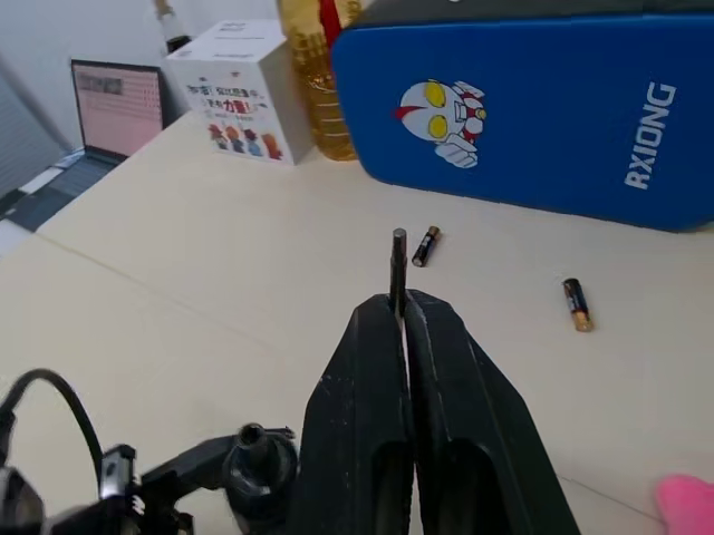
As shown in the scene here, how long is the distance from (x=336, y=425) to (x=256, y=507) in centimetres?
16.7

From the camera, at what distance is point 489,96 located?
413 millimetres

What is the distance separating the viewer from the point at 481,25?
0.374 metres

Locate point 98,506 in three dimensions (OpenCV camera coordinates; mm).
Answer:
(-114, 109, 198)

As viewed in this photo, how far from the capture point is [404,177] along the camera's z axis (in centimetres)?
53.7

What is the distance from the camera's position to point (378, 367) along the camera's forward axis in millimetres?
69

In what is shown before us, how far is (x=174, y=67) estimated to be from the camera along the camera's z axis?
2.061 ft

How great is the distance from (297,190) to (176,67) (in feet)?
0.828

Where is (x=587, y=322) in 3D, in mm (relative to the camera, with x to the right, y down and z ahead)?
(201, 47, 374)

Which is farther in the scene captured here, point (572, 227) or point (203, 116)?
point (203, 116)

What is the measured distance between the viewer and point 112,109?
3.436 ft

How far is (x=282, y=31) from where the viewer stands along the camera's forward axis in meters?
0.541

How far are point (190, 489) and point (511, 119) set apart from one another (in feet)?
1.301

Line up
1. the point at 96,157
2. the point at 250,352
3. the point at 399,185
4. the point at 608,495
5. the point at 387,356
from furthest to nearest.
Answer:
1. the point at 96,157
2. the point at 399,185
3. the point at 250,352
4. the point at 608,495
5. the point at 387,356

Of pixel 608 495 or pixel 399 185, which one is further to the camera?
pixel 399 185

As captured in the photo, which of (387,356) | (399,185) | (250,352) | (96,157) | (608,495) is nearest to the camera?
(387,356)

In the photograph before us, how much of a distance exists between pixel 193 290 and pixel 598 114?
452mm

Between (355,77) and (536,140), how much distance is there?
0.198 metres

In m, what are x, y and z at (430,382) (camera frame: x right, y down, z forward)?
(0.012, 0.018, 0.067)

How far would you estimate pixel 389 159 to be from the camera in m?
0.528

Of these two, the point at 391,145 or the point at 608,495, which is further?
the point at 391,145

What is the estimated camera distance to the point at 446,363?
0.229 feet

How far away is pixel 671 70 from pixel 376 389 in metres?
0.389
